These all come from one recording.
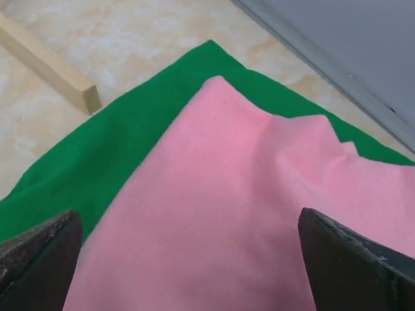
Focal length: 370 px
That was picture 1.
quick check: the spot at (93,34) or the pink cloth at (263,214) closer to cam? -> The pink cloth at (263,214).
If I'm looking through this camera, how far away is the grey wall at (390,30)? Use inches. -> 12.0 inches.
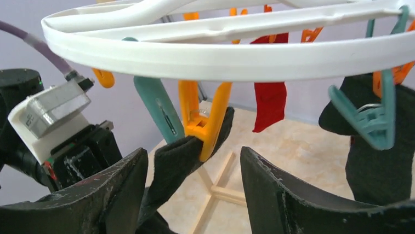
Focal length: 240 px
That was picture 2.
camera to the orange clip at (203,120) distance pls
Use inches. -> 5.6 inches.
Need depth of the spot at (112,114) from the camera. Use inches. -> 30.4 inches.
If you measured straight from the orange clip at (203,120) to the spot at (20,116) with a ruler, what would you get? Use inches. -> 6.0 inches.
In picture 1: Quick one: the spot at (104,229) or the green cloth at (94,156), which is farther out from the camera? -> The green cloth at (94,156).
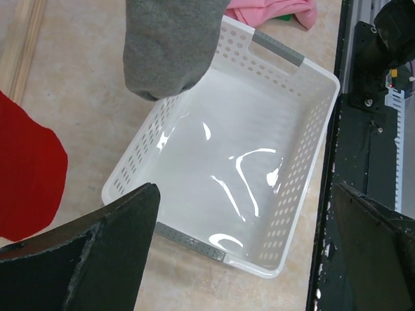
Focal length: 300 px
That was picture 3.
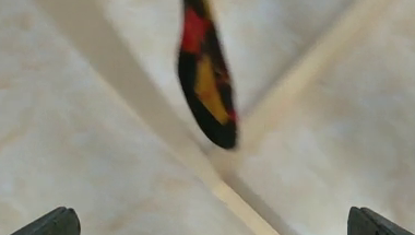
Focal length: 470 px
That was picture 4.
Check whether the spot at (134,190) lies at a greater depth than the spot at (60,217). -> Yep.
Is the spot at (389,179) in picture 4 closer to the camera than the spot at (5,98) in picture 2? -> Nope.
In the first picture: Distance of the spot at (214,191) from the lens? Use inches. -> 7.2 inches.
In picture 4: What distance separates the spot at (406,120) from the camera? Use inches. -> 15.1 inches.
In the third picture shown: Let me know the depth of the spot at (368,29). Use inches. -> 22.3 inches.
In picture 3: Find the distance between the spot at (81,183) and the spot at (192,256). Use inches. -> 6.6 inches.
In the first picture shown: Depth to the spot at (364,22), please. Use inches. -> 12.7 inches.
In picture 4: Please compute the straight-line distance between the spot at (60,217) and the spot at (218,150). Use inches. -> 10.7 inches.
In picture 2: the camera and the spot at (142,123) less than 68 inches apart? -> Yep.
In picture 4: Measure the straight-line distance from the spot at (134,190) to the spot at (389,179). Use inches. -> 8.2 inches.
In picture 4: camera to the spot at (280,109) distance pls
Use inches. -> 15.8 inches.
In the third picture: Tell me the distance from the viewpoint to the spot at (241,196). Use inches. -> 16.9 inches.
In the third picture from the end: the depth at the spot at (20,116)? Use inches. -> 7.2 inches.
